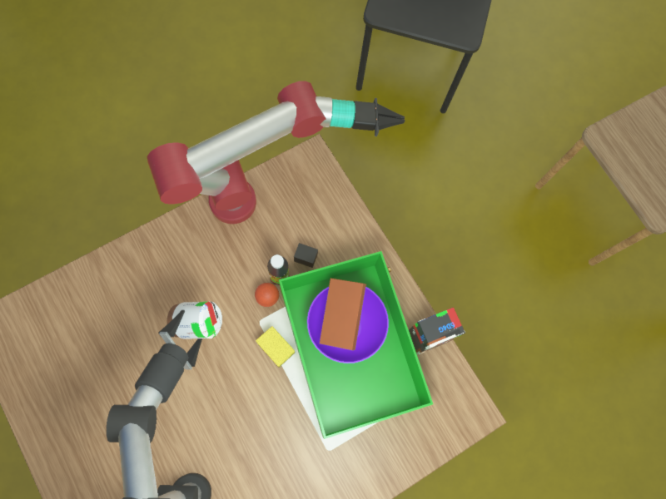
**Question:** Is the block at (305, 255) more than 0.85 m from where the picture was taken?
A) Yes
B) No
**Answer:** A)

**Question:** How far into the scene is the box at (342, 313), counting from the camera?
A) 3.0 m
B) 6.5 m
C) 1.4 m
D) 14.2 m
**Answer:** C)

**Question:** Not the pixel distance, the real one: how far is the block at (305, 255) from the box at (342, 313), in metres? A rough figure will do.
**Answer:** 0.2 m

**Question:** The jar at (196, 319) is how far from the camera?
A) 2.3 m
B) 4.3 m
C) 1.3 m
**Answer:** C)

